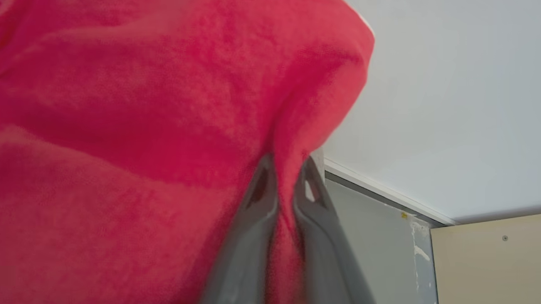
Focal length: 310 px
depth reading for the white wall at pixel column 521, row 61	350mm.
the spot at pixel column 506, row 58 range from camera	351mm.
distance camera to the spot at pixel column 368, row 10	334mm.
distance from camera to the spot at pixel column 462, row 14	318mm.
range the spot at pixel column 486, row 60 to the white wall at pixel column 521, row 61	43mm.
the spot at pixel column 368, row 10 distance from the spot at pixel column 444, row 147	298mm.
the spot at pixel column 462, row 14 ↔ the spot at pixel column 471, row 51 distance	56mm.
